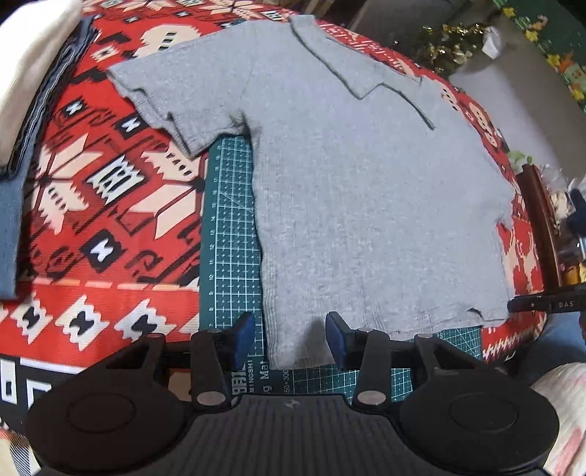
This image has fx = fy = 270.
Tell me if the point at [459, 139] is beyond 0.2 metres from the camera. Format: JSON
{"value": true}
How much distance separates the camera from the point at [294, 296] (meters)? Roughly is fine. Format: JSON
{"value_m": 0.18}
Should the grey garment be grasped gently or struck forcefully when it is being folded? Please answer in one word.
Gently
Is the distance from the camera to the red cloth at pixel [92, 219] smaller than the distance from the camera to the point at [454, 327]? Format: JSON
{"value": true}
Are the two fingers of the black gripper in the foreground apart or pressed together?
The two fingers of the gripper are apart.
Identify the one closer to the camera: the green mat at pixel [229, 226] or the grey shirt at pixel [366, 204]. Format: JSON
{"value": "green mat"}
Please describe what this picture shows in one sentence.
A grey collared shirt lies on a green cutting mat over a patterned red blanket, with a black two-fingered gripper in the foreground and various items around the edges.
